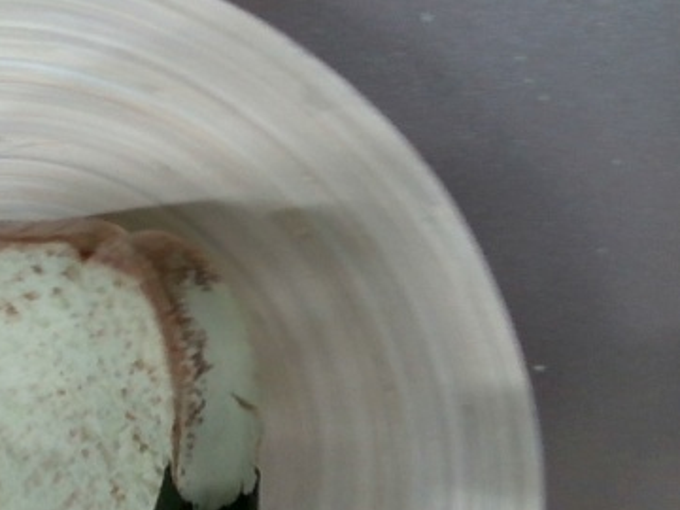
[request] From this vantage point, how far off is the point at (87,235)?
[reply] 165 millimetres
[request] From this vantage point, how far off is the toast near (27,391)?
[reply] 176 millimetres
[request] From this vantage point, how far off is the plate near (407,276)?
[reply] 191 millimetres
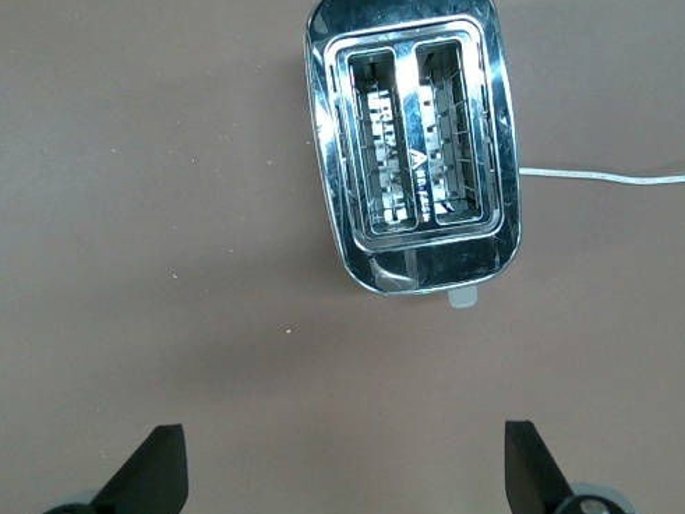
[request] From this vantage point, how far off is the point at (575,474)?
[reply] 651 millimetres
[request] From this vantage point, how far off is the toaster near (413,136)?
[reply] 414 millimetres
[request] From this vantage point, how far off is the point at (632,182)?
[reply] 579 millimetres
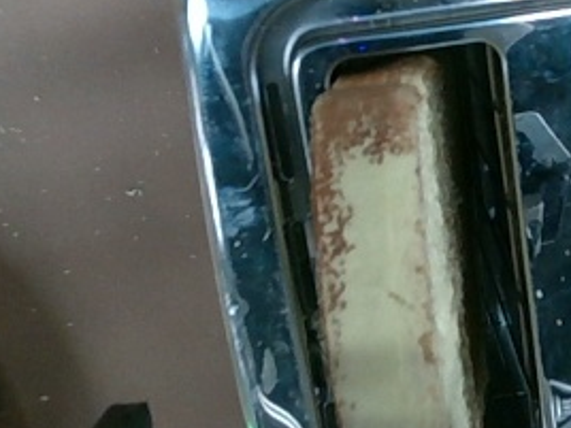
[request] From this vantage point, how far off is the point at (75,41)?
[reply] 360 millimetres
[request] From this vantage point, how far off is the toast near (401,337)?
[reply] 143 millimetres
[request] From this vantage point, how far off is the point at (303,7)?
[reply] 161 millimetres
